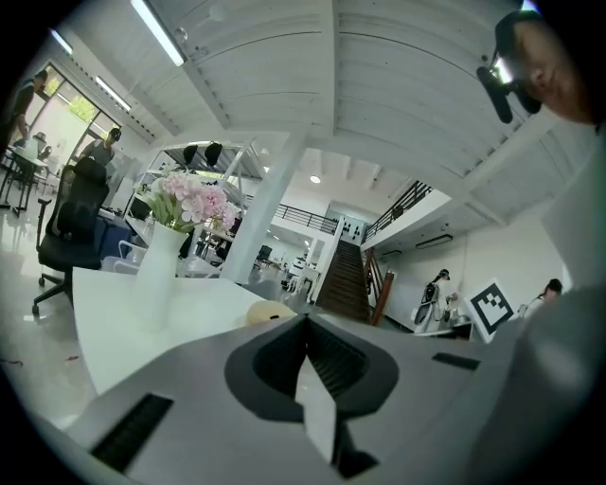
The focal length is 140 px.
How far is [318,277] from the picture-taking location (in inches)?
124.19

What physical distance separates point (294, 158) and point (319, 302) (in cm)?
279.0

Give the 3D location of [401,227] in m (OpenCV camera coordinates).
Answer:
(2.366, -0.360, 3.003)

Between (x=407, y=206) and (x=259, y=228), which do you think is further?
(x=407, y=206)

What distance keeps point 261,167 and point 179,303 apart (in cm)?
159.0

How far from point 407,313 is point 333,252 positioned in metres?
2.60

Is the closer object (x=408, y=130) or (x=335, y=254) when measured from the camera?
(x=408, y=130)

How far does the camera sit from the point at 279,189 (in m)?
1.57

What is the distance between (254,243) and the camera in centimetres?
144.7

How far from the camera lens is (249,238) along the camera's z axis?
1.39 metres

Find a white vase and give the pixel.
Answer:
[156,276]

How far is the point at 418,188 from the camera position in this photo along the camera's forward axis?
289.1 cm

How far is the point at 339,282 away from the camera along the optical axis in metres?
3.51

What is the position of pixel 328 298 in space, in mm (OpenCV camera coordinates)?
(608, 1347, 3269)

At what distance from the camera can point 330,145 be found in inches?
64.14

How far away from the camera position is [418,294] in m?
2.88

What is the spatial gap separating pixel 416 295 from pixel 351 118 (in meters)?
3.98

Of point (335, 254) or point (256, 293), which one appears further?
point (335, 254)
